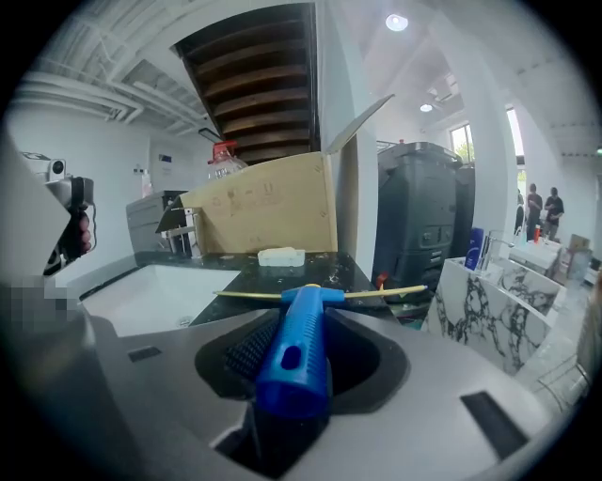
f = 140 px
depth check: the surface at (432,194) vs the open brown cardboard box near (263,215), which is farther It's the surface at (432,194).
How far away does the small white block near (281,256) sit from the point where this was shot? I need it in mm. Depth: 356 millimetres.
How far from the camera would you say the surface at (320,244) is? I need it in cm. That's 44.2 centimetres.
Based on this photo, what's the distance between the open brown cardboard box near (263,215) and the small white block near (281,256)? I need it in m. 0.144 metres
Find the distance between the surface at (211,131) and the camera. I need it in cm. The depth is 205.1 centimetres.
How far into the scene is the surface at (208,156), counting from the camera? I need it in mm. It's roughly 2751 millimetres from the lens.
